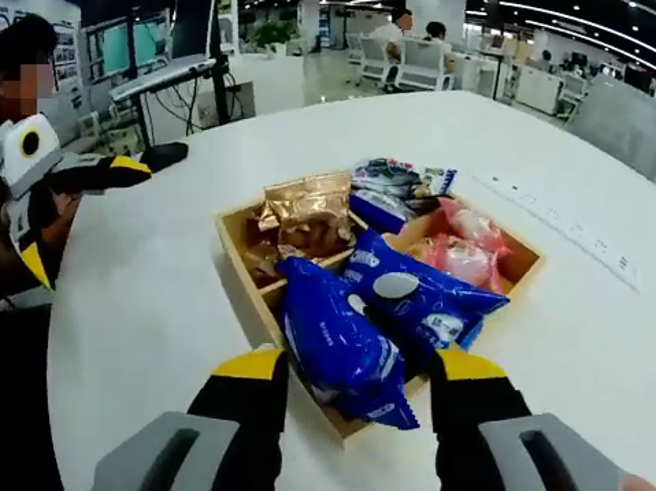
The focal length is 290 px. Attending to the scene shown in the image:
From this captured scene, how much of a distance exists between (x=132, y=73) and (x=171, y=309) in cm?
158.9

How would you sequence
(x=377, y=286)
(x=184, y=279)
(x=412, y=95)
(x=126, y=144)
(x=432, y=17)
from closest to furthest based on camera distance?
(x=377, y=286) → (x=184, y=279) → (x=412, y=95) → (x=126, y=144) → (x=432, y=17)

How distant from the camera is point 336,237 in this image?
216 mm

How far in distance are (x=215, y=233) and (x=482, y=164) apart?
1.344 feet

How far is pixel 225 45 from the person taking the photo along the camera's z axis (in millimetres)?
2643

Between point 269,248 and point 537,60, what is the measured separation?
5.73 meters

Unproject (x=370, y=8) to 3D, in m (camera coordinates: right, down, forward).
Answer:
(0.712, -4.723, 4.293)

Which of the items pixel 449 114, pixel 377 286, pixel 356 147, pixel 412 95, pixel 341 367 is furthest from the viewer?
pixel 412 95

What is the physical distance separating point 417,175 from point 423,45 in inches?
115.82

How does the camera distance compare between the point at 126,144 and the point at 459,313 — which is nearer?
the point at 459,313

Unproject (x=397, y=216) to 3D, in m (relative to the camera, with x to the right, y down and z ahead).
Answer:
(0.054, -0.022, 0.219)

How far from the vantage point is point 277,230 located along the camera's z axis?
21.0 cm

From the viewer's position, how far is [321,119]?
575 millimetres

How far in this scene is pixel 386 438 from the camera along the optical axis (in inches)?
5.80

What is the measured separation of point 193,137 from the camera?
1.786ft

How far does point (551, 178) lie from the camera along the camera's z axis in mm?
380

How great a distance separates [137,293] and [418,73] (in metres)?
3.12

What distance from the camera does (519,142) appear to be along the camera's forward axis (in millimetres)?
499

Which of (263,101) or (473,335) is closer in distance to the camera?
(473,335)

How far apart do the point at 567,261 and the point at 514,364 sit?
161 millimetres

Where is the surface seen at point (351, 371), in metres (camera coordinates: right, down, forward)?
(0.007, 0.045, 0.096)

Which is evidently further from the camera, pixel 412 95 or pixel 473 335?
pixel 412 95

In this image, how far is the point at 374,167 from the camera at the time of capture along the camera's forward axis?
10.12 inches
